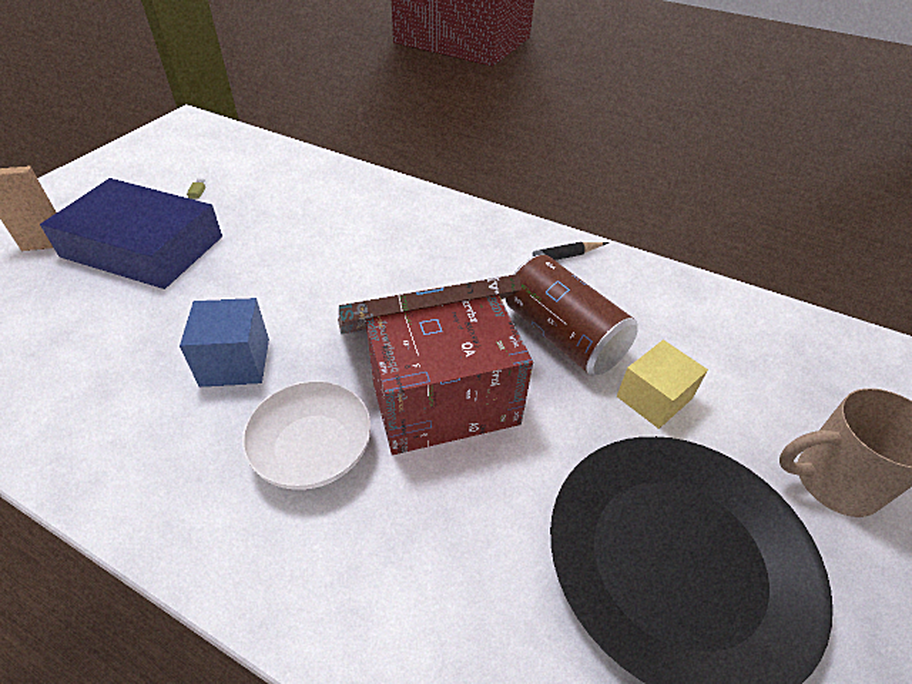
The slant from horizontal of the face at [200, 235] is 90°.
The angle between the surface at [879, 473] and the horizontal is 89°.
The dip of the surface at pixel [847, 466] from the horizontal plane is 88°.
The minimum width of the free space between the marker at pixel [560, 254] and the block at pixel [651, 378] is 18 cm.
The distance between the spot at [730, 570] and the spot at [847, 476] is 12 cm.
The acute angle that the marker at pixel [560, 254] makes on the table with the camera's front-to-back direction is 69°.
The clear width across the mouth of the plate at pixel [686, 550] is 19 cm.
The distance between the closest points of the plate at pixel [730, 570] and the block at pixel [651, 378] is 2 cm.
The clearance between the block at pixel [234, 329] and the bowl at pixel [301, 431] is 4 cm.
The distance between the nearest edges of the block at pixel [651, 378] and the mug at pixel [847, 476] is 8 cm.
